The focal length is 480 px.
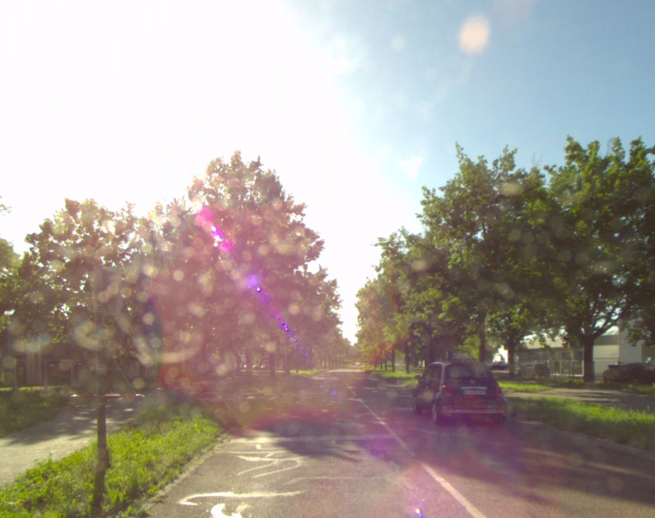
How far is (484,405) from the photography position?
9.04 m

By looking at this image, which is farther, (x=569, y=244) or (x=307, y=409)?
(x=569, y=244)

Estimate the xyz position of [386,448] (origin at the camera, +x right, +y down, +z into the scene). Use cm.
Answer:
(109, 343, 818)

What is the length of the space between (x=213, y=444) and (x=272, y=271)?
19.8m

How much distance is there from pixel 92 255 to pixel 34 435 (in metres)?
20.5

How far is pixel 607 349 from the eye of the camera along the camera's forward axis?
5199 centimetres

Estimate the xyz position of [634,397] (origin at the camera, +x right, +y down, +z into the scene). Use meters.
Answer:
(10.85, 4.88, 16.37)

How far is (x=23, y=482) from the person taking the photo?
5631 mm

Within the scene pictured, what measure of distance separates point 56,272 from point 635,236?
1265 inches

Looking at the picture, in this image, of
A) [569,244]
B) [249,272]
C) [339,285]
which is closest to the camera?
[569,244]

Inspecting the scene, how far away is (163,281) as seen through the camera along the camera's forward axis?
29620 millimetres

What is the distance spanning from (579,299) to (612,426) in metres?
19.6

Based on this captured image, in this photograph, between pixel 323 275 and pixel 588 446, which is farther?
pixel 323 275

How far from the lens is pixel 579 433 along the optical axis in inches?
364

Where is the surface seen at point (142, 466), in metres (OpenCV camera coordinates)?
(-2.61, 2.88, 6.18)

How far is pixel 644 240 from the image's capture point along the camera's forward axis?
22635 millimetres

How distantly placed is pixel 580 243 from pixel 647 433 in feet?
46.5

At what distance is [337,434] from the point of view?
976 cm

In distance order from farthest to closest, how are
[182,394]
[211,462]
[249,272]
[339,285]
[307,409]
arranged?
1. [339,285]
2. [249,272]
3. [182,394]
4. [307,409]
5. [211,462]

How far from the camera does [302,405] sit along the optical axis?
677 inches

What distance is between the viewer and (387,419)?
11.8 meters

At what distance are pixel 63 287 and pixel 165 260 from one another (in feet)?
22.2
